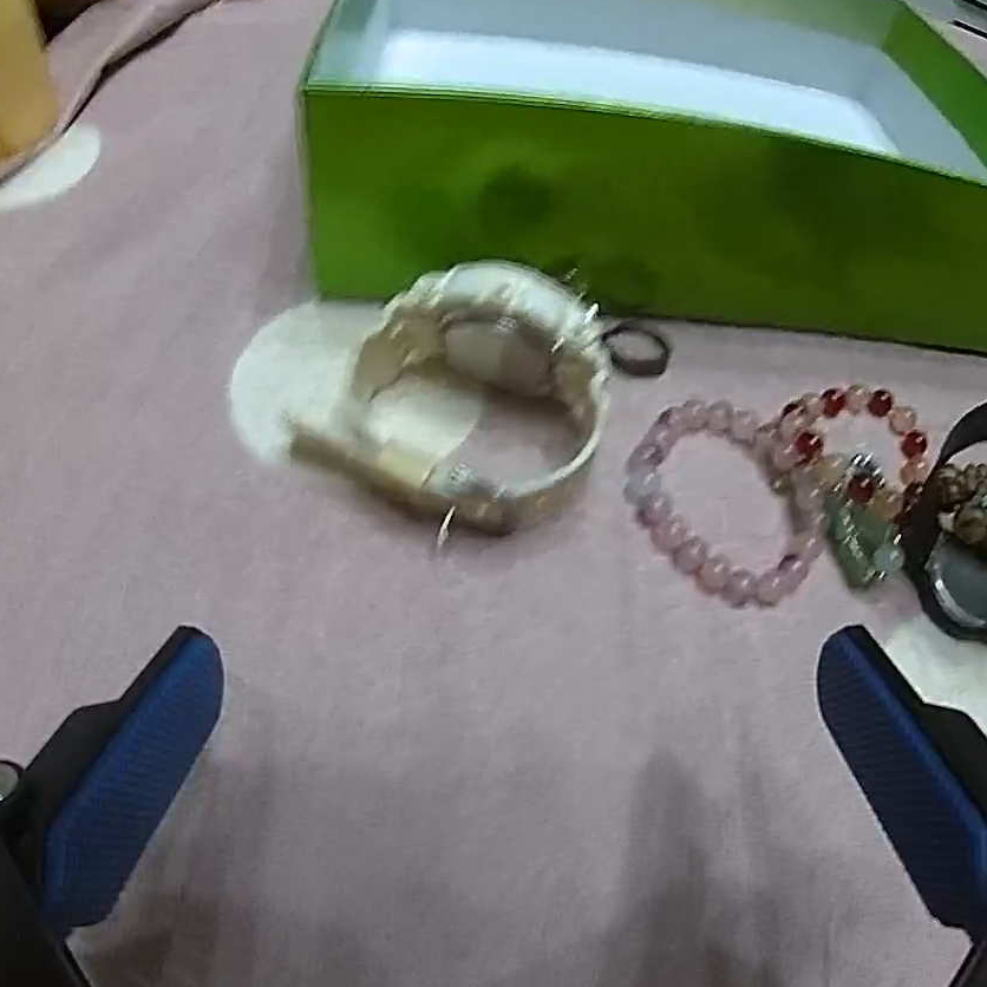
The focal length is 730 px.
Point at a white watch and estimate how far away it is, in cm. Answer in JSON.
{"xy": [499, 322], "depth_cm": 17.5}
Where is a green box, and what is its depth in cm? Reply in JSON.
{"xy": [670, 119], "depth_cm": 16.5}
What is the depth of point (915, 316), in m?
0.224
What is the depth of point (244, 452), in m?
0.179
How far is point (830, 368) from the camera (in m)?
0.225
